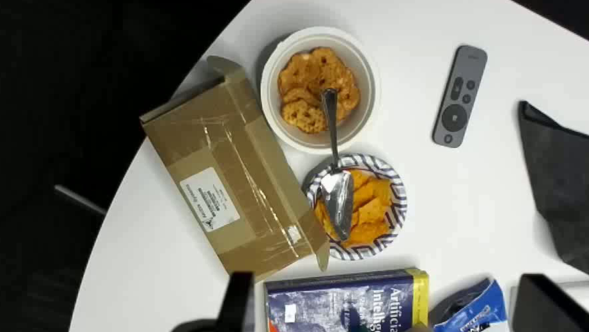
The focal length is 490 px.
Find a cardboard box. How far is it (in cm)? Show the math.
Position in the image: (234, 179)
Opposite edges: (186, 203), (284, 154)
Size in pixels = sqrt((284 - 186)^2 + (203 - 154)^2) = 110 px
Physical size: about 14.4 cm
Depth = focal length * physical size / size in pixels = 490 * 14.4 / 110 = 64.1 cm
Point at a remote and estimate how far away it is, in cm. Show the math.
Position in the image: (460, 95)
Opposite edges: (444, 146), (473, 46)
Size in pixels = sqrt((473 - 444)^2 + (146 - 46)^2) = 104 px
Physical size: about 14.0 cm
Depth = focal length * physical size / size in pixels = 490 * 14.0 / 104 = 66.0 cm
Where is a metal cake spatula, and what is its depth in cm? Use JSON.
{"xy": [337, 199], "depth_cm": 69.0}
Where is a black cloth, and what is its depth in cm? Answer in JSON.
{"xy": [583, 193], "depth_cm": 73.0}
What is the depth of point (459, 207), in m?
0.739
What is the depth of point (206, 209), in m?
0.641
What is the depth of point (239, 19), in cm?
64.0
